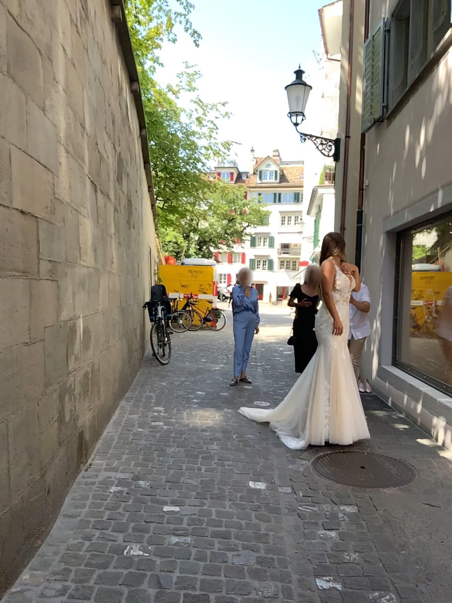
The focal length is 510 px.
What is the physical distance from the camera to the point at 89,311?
3744mm

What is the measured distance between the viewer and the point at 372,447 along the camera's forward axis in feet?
13.5

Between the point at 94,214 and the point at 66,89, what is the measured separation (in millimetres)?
1068

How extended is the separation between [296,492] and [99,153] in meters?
3.08

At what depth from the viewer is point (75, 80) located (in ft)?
11.0

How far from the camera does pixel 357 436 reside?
13.5 ft

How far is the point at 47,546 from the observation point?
2422 millimetres

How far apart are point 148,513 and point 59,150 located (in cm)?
209

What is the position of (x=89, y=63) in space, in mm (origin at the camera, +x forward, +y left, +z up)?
(3943, 1072, 1840)

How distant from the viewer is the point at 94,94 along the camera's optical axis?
4098 millimetres

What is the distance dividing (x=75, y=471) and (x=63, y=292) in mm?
1163

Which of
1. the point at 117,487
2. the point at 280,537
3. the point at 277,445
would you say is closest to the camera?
the point at 280,537

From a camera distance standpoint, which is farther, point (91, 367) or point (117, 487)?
point (91, 367)

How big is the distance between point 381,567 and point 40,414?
5.89 feet

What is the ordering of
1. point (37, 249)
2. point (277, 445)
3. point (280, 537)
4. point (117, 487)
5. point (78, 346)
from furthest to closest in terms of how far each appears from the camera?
1. point (277, 445)
2. point (78, 346)
3. point (117, 487)
4. point (280, 537)
5. point (37, 249)

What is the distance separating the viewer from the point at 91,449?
3666 mm

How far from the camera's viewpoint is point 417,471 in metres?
3.59

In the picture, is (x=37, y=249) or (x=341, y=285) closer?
(x=37, y=249)

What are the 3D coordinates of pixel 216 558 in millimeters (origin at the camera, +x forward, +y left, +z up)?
(2416, 50, -1234)

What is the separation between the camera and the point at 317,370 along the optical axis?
440 centimetres

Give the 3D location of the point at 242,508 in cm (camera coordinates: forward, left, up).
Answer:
(294, -9, -121)

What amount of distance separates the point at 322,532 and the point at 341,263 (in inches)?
86.7

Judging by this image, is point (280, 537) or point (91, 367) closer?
point (280, 537)
